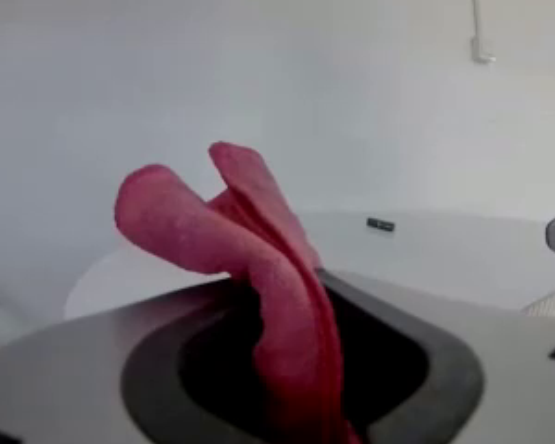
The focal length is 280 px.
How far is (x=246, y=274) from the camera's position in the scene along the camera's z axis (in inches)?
3.70

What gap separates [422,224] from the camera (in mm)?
720

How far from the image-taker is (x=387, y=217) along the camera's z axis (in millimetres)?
774

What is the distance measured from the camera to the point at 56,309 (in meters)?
0.755

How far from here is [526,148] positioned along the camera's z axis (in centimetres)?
85.5

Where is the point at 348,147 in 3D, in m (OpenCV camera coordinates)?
(0.200, -0.203, 0.742)

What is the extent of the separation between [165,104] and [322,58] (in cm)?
44.0

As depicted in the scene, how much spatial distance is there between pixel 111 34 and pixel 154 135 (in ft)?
0.983

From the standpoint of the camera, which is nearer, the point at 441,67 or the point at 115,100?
the point at 115,100

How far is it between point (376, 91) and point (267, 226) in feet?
2.501

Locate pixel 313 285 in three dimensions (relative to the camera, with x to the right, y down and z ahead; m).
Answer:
(0.011, 0.021, 0.093)

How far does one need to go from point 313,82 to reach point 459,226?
0.574 m

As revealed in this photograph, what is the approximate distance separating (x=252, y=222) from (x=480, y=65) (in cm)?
107.5

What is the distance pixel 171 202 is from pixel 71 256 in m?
0.827

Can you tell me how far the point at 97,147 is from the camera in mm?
639

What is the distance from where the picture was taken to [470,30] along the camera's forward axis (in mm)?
677

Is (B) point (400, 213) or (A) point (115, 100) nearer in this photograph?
(A) point (115, 100)

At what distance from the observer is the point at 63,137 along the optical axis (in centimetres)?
61.6

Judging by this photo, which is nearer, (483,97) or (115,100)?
(115,100)

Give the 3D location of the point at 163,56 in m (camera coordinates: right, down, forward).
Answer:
(-0.300, -0.403, 0.595)

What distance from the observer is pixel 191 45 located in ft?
1.957
